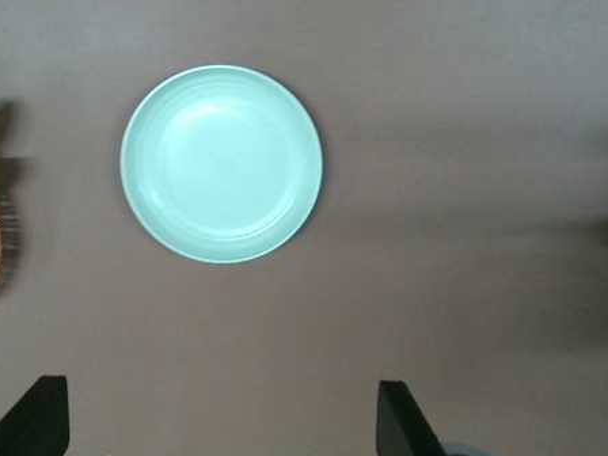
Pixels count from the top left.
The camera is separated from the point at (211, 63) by 20.0 inches.
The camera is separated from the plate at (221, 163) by 21.1 inches.
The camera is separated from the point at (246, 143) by 20.9 inches.
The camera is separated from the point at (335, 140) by 21.2 inches.
